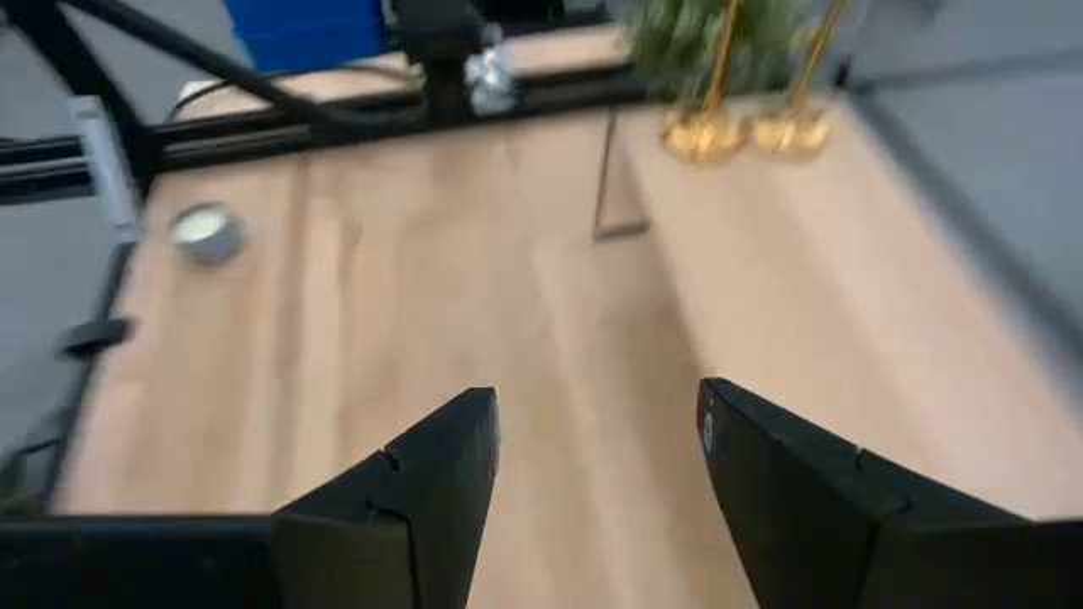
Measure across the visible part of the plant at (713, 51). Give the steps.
Actual size ≈ 15.7 cm
Edges: (630, 51), (794, 51)
Size in pixels = 794 - 630 = 164 px
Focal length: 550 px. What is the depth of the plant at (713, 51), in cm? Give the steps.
Depth = focal length * actual size / size in pixels = 550 * 15.7 / 164 = 52.7 cm
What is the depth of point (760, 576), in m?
0.083
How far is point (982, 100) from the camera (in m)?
2.095
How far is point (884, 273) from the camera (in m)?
0.366
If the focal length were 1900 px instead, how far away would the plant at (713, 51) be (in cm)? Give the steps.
Depth = focal length * actual size / size in pixels = 1900 * 15.7 / 164 = 181.9 cm
